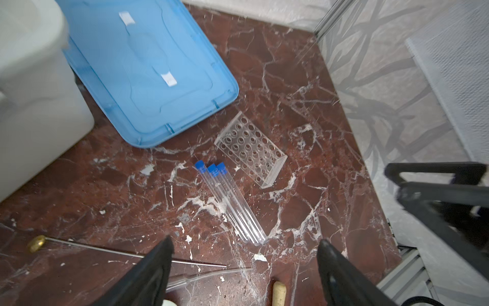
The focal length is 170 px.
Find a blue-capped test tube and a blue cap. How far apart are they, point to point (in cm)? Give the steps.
Blue-capped test tube: at (236, 196), depth ≈ 32.1 cm
Blue cap: at (221, 167), depth ≈ 32.1 cm
Offset across the image ≈ 5.9 cm
Depth offset = 32.1 − 32.1 = 0.0 cm
Total distance = √(offset across the image² + depth offset²) = √(5.9² + 0.0²) = 5.9 cm
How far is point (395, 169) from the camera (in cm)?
20.6
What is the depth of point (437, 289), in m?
0.463
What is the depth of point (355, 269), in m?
0.071
